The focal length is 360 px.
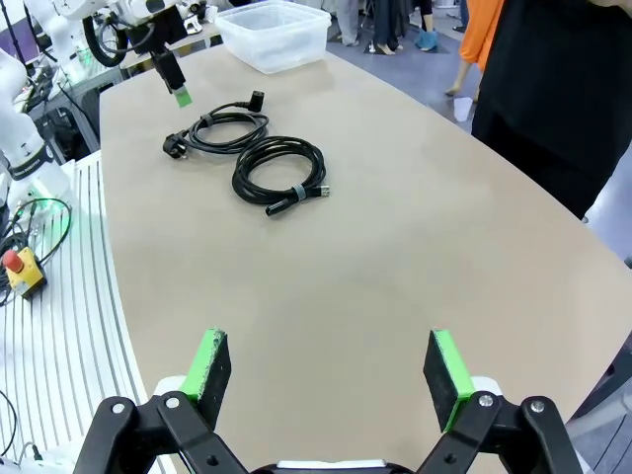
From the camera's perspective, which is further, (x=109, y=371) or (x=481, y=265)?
(x=109, y=371)

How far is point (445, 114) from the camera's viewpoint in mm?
2323

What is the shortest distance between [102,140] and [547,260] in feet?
2.796

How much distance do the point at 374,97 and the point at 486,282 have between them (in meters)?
0.446

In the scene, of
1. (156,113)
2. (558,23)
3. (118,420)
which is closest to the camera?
(118,420)

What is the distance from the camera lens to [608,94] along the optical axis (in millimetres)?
444

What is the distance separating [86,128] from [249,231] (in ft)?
5.839

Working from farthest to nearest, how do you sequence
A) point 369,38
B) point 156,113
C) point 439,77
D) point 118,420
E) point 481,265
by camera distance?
point 369,38 → point 439,77 → point 156,113 → point 481,265 → point 118,420

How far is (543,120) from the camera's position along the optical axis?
0.582 meters

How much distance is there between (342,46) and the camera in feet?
10.751

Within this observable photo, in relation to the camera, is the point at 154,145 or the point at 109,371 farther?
the point at 154,145

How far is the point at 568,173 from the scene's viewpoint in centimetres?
60.8

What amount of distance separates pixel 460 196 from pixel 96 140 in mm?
1983

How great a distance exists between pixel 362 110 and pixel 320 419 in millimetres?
534

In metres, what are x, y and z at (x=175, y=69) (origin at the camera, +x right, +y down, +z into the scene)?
(-0.224, -0.276, 0.482)

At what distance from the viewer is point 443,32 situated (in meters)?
3.538

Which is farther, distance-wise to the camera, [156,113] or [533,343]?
[156,113]

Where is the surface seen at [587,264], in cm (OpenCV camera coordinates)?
(36.2, 2.6, 38.1)

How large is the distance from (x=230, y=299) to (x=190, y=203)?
0.608 feet

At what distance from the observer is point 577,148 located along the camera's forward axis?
0.559 metres

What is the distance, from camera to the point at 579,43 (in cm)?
42.7

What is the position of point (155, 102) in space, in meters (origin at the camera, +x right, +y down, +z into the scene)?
(-0.385, -0.340, 0.739)

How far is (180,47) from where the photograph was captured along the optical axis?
158.5 cm
